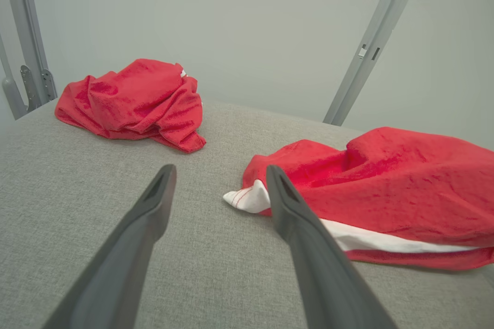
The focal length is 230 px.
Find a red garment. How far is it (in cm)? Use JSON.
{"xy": [134, 104], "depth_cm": 26.0}
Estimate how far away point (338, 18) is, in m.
0.59
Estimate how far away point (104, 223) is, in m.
0.20
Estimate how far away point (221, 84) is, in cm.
72.4
